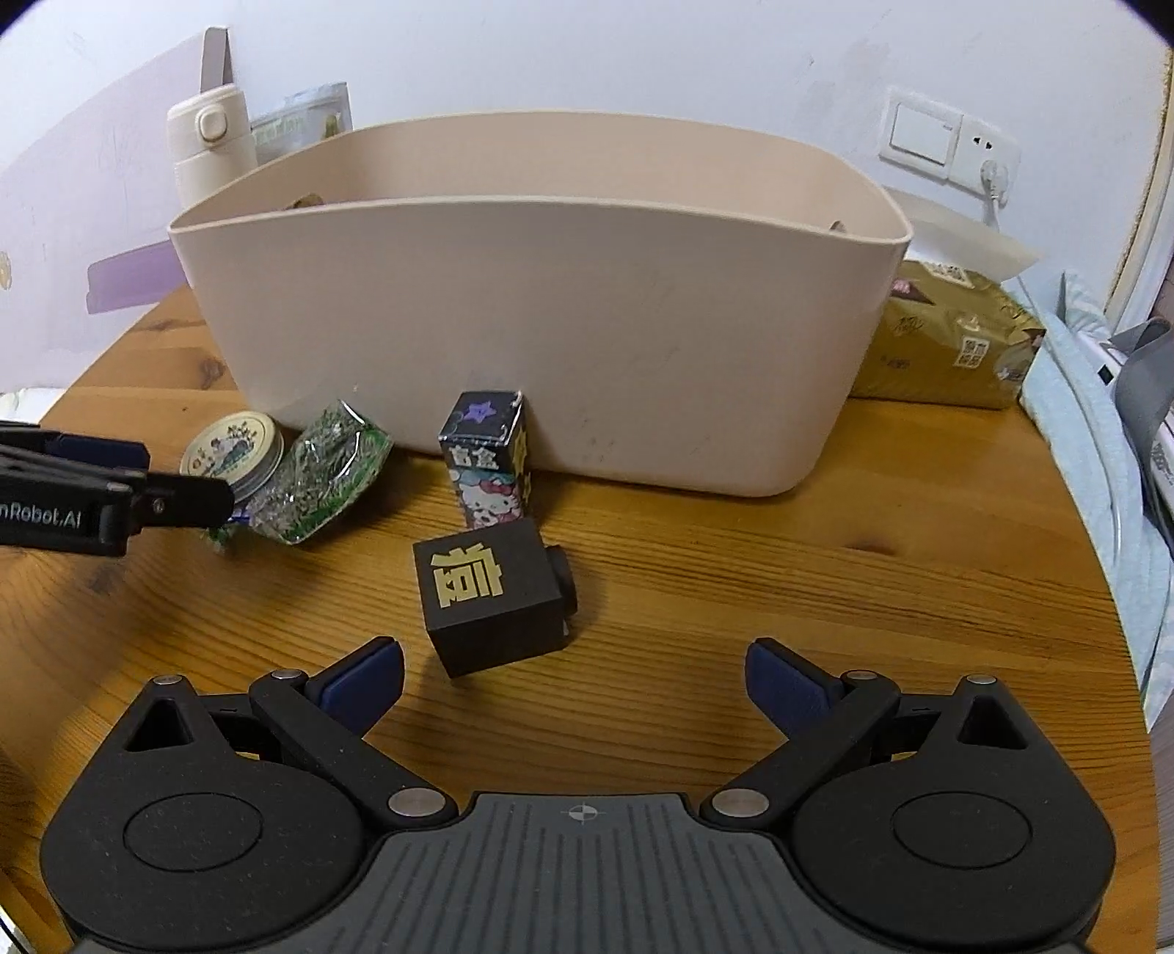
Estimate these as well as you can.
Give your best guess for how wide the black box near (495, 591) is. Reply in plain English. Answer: 4.5cm
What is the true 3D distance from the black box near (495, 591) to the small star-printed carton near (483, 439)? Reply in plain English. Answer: It's about 4.7cm.
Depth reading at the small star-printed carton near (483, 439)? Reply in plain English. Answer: About 16.6cm.
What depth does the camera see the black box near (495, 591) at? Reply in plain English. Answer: I'd estimate 15.2cm.
